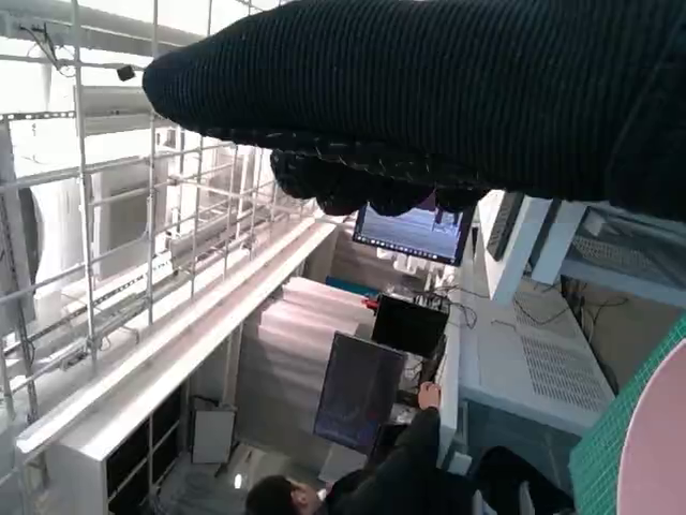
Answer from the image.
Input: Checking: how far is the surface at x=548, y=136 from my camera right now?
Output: 5.9 cm
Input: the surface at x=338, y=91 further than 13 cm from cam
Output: no
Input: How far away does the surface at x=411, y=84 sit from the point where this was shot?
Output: 6.3 cm
